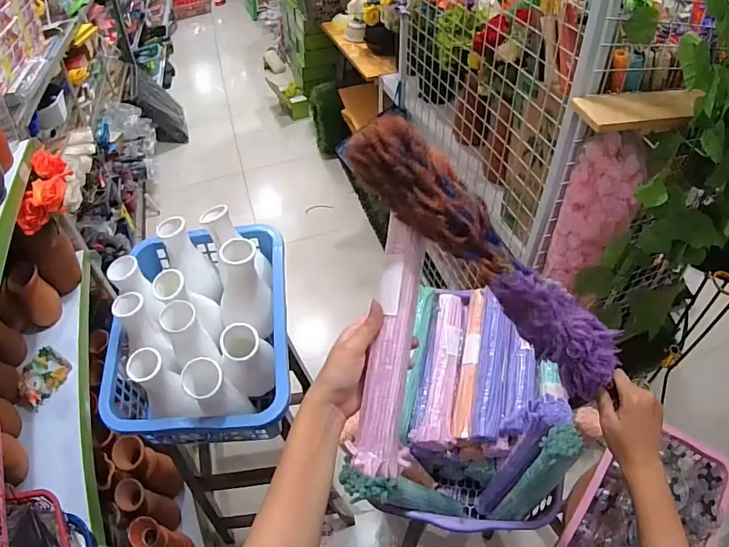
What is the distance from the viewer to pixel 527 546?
48.43 inches

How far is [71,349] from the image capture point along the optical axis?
1.04 m

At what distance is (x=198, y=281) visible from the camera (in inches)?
34.50

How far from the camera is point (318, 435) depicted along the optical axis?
46.0 cm

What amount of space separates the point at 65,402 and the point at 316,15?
76.36 inches

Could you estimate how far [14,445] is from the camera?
83.8 centimetres

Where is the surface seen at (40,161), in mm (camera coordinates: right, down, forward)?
(-764, -257, 963)

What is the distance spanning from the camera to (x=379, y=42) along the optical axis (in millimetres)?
1729

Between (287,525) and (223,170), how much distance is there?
88.81 inches

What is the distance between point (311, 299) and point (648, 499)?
172.7 cm

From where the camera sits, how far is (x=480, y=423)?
72.7cm

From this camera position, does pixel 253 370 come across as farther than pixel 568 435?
Yes

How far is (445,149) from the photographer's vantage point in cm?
140.2

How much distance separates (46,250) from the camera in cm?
102.0

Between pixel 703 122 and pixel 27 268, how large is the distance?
57.18 inches

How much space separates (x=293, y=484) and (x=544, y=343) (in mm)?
281

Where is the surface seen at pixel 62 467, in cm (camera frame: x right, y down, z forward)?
(-65.0, 41.6, 85.7)

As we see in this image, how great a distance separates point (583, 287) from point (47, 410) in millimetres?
1223

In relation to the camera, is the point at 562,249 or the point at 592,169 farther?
the point at 562,249

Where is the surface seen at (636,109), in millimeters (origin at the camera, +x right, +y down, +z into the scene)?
(467, -283, 728)
